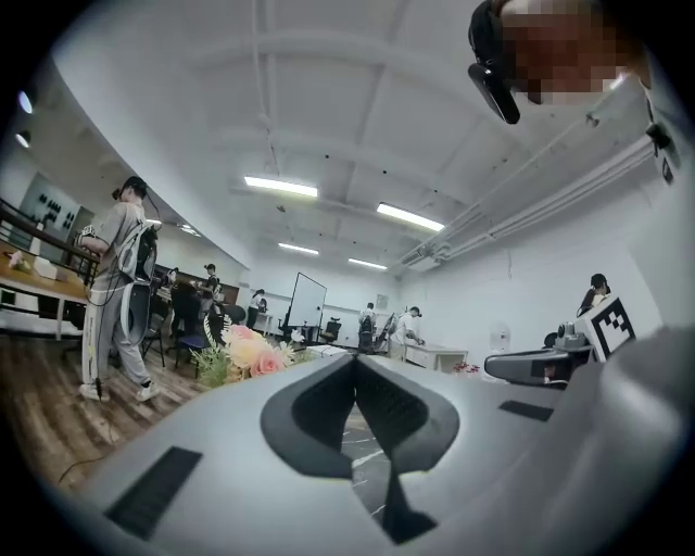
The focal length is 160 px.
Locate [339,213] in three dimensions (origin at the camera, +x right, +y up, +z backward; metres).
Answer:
(-0.256, 1.382, -3.484)

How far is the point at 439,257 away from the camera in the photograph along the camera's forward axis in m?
3.689

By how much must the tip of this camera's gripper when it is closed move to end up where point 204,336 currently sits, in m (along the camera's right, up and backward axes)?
(-1.676, -0.639, -1.324)

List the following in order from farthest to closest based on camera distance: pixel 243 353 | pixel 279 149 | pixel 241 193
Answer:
1. pixel 241 193
2. pixel 279 149
3. pixel 243 353

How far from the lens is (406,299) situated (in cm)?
548.8

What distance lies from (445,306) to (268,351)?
4.280 m

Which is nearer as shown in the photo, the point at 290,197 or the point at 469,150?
the point at 469,150

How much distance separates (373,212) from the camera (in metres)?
3.426

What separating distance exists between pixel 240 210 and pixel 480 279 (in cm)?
609.5

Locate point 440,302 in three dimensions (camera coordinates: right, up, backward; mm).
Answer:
(2298, -693, -3871)

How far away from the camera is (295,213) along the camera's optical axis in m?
3.972

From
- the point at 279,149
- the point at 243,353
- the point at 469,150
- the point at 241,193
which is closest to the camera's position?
the point at 243,353

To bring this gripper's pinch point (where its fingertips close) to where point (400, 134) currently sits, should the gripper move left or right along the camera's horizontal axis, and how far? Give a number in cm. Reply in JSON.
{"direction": "right", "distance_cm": 73.8}

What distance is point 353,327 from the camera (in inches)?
221.53

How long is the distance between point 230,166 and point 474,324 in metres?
5.949

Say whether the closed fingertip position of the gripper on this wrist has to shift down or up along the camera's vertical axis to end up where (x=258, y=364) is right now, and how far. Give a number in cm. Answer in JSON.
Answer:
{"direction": "down", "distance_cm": 6.1}

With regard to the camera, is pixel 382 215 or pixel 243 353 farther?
pixel 382 215

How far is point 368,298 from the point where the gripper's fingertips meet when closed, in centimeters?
575.7

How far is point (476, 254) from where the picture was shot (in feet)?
9.994

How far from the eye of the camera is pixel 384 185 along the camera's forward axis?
9.486 feet

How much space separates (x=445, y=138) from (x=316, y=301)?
365.2cm

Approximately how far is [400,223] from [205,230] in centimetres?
431.0

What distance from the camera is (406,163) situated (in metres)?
2.390

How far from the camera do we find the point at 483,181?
2.280 meters

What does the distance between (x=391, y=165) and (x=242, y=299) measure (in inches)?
219.92

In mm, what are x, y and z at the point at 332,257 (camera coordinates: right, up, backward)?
(-634, 622, -5684)
